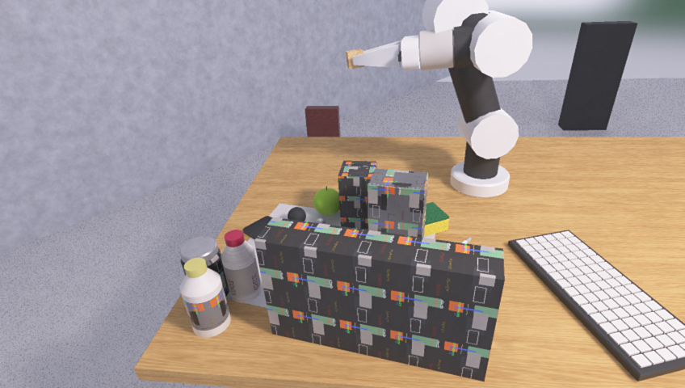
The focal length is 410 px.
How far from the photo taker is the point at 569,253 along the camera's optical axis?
28.79 inches

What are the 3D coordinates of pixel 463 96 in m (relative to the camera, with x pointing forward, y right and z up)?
(0.860, 0.254, 0.205)

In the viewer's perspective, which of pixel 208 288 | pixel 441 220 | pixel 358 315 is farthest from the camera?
pixel 441 220

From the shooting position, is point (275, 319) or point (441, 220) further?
point (441, 220)

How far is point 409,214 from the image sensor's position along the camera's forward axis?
693mm

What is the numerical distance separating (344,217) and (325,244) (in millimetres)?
327

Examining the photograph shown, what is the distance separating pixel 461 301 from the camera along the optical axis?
0.484 meters

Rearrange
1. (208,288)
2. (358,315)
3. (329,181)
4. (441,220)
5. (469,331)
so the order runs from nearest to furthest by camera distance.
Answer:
(469,331), (358,315), (208,288), (441,220), (329,181)

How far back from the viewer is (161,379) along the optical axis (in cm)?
59.3

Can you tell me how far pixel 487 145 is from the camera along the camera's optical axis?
34.79 inches

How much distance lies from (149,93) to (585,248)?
2.611m

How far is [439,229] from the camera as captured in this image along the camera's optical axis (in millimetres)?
826

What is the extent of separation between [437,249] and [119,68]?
100.35 inches

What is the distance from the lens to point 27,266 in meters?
2.196

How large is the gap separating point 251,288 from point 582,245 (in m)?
0.599

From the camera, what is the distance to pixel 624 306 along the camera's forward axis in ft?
2.042

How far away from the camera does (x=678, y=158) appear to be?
106.2 cm

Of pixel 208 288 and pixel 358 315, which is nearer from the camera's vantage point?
pixel 358 315

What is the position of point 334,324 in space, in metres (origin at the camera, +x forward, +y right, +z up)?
(0.571, -0.011, -0.183)

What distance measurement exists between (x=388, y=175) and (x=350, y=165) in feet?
0.473

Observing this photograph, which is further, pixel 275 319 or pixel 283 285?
pixel 275 319

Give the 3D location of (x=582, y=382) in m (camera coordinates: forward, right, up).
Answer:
(0.533, 0.314, -0.246)

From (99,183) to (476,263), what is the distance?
268.7 cm
